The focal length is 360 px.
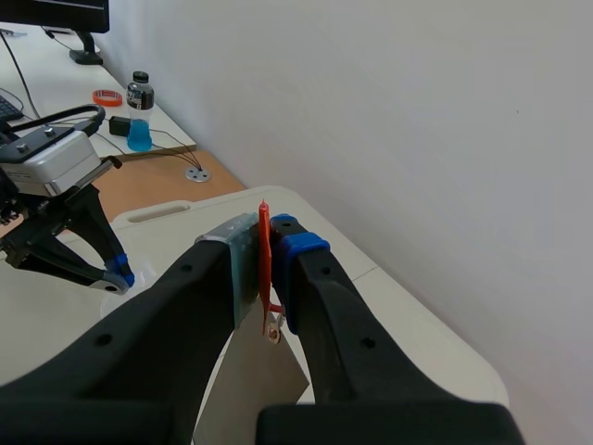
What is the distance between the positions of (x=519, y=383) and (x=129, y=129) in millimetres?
1136

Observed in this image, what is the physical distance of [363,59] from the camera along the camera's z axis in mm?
703

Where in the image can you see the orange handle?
(264, 250)

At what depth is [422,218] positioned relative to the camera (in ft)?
2.294

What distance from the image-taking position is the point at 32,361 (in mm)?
371

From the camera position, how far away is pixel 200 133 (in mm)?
1182

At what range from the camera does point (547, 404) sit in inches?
24.33

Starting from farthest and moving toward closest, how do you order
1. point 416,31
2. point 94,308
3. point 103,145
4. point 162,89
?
point 162,89 > point 103,145 > point 416,31 > point 94,308

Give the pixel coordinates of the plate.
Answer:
(254, 379)

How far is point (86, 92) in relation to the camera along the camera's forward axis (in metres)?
1.236

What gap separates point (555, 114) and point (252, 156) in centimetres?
71.8

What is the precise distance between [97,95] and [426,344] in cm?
128.0

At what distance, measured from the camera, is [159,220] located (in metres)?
0.574

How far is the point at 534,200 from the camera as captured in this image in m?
0.558

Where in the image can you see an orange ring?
[106, 96]

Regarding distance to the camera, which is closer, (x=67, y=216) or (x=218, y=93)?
(x=67, y=216)

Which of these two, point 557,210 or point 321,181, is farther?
point 321,181

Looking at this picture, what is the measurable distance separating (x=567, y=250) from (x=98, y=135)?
1.166 metres

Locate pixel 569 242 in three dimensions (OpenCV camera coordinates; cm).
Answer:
(40.3, 3.3, 53.9)

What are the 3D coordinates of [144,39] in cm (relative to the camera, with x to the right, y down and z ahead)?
(-56.5, -64.8, 128.3)
